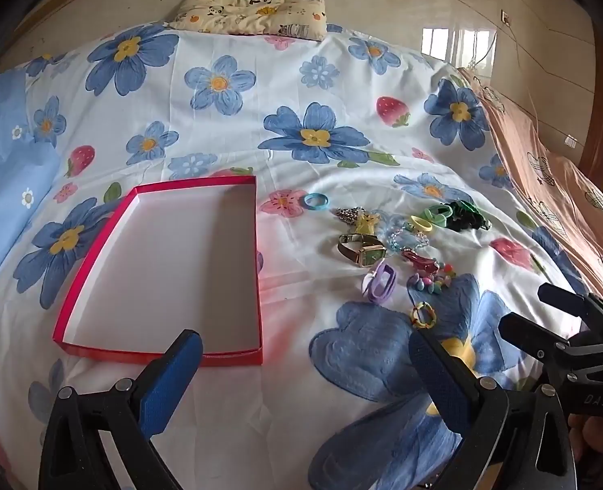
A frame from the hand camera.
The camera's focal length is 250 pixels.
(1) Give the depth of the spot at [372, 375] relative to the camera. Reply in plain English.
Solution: The depth is 190 mm.
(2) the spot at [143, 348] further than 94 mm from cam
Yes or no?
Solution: Yes
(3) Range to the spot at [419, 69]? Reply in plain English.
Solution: I'd estimate 676 mm.
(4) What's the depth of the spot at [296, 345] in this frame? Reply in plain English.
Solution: About 219 mm.
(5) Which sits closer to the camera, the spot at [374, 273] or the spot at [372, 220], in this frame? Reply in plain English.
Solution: It looks like the spot at [374, 273] is nearer.
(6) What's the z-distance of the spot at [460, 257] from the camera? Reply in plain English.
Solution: It's about 321 mm away.
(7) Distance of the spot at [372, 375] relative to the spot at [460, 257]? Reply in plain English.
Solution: approx 236 mm
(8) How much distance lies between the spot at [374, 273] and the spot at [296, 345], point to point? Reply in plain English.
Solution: About 117 mm, straight-line.
